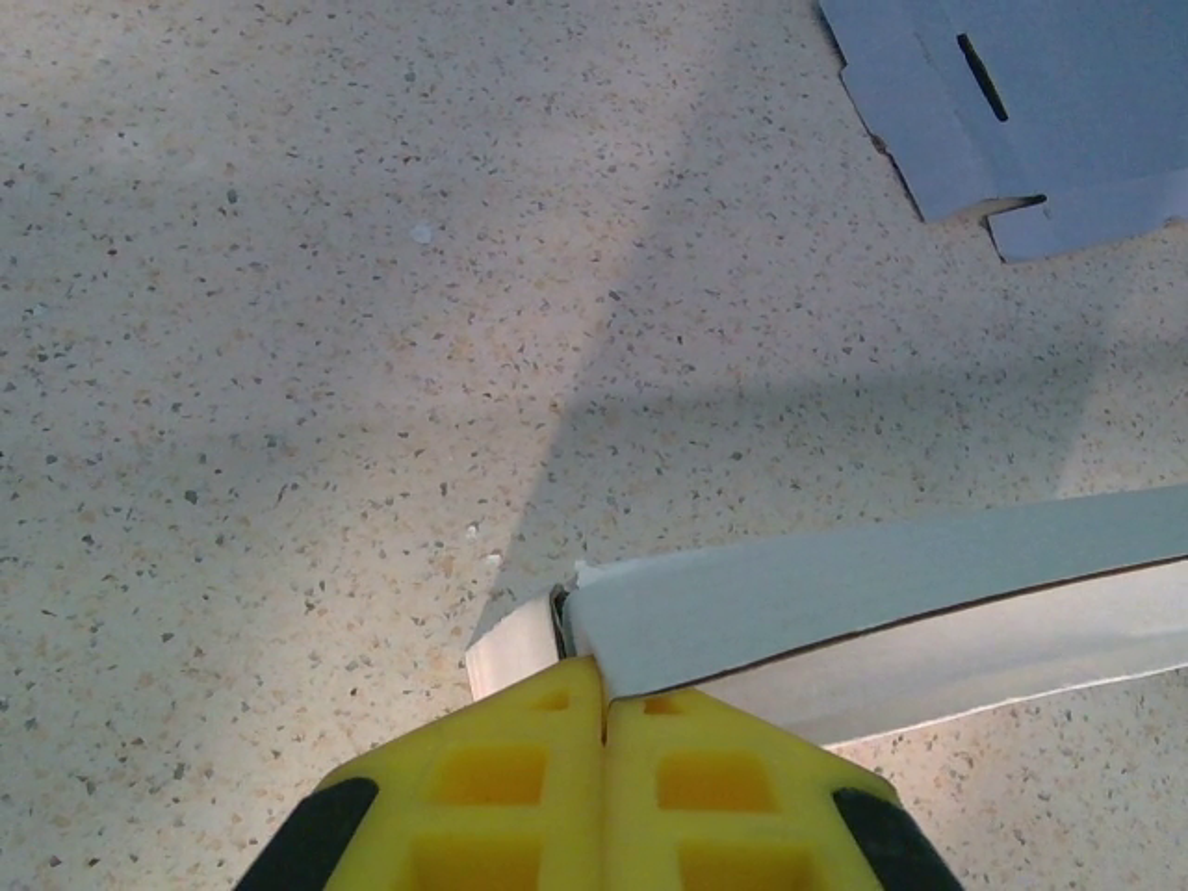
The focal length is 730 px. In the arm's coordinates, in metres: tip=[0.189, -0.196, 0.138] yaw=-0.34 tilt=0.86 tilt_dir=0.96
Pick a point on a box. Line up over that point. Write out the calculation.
Box: pixel (891, 604)
Where the gripper would land: (476, 707)
Error right in the image ≈ 0.041 m
Error up in the image ≈ 0.014 m
Image right, in the arm's axes = (cos(yaw), sin(yaw)) = (cos(-0.34), sin(-0.34)) = (0.943, -0.333)
Image up, in the arm's axes = (-sin(yaw), cos(yaw)) = (0.333, 0.943)
Move = error right × image right + error up × image up = 0.041 × (0.943, -0.333) + 0.014 × (0.333, 0.943) = (0.043, 0.000) m
Target = tip + move = (0.189, -0.196) + (0.043, 0.000) = (0.232, -0.196) m
Length of the move = √(0.043² + 0.000²) = 0.043 m
Already lined up (within 0.02 m)? 0.043 ≥ 0.02, so no
